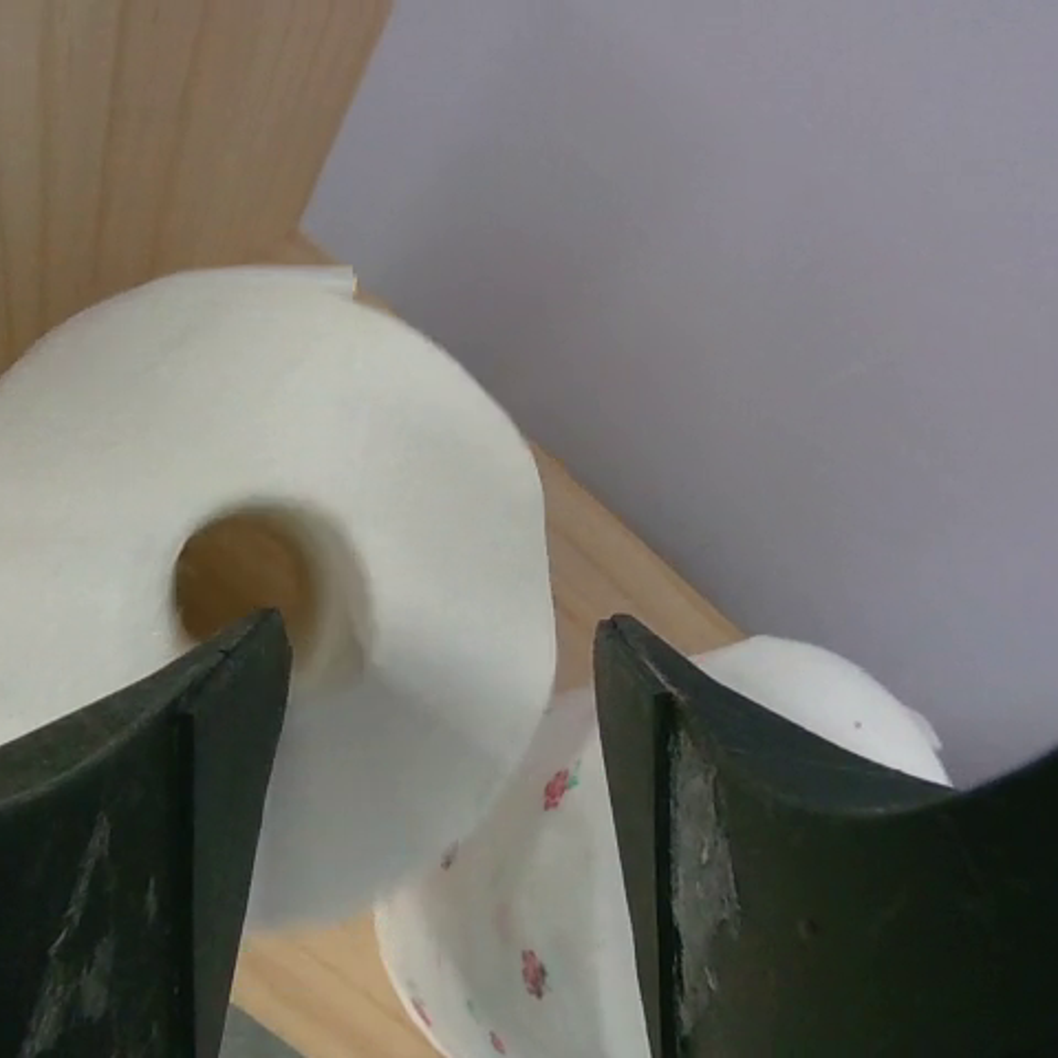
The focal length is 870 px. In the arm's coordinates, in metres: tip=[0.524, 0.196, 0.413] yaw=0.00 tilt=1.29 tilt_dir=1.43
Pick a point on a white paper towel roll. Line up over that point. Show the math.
White paper towel roll: at (201, 397)
Spot straight below the gripper: (433, 634)
Error right in the image ~ -0.047 m
Error up in the image ~ 0.032 m
Image right, in the arm's axes = (cos(yaw), sin(yaw)) = (cos(0.00), sin(0.00)) = (1.000, 0.000)
Image up, in the arm's axes = (-sin(yaw), cos(yaw)) = (0.000, 1.000)
Move = error right * image right + error up * image up = -0.047 * (1.000, 0.000) + 0.032 * (0.000, 1.000) = (-0.047, 0.032) m
Target = tip + move = (0.524, 0.196) + (-0.047, 0.032) = (0.477, 0.228) m
Distance to move = sqrt((-0.047)**2 + 0.032**2) = 0.057 m
Lined up before the move (within 0.02 m)? 0.057 >= 0.02, so no
